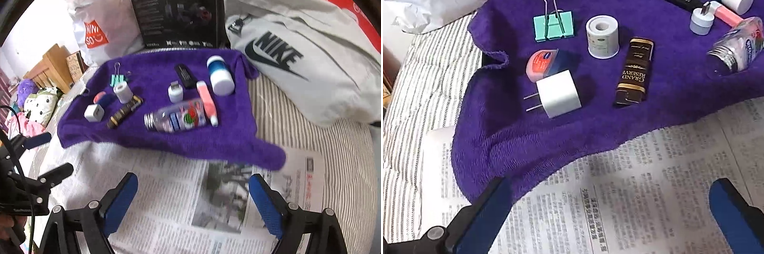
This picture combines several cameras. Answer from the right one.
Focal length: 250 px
The distance separating the purple towel at 574,137 and the mint binder clip at 553,24 is roughly 14.1 cm.
The real-world length of the white tape roll at 602,36 comes to approximately 4.2 cm.
Measured in 3D, the distance from the white charger plug at 557,93 to the small white cap at 701,21 is 16.0 cm.
Straight-line distance, the striped bed at 415,80 to the white tape roll at 602,36: 24.9 cm.
The pink-lidded small tin at 542,64 sits 20.9 cm from the camera.
Seen from the camera, the striped bed at 415,80 lies at a depth of 24.9 cm.
